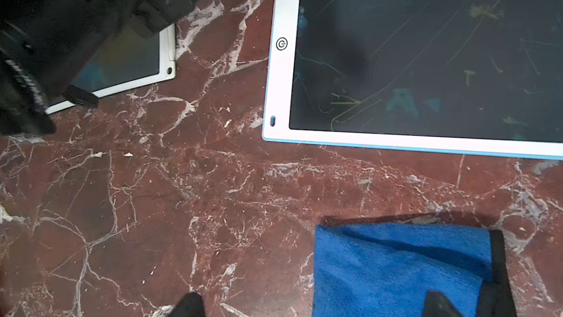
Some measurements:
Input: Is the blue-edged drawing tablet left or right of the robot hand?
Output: Right.
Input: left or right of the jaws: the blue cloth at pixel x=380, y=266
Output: Right.
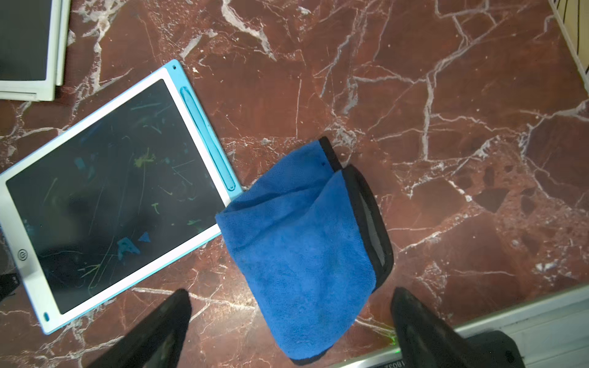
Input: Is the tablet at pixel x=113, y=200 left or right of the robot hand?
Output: Left.
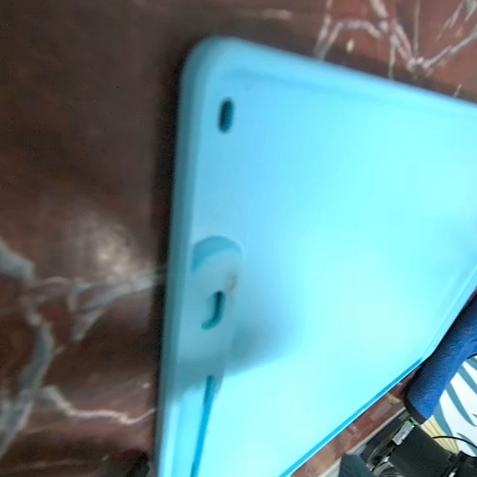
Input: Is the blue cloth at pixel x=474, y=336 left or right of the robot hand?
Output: Right.
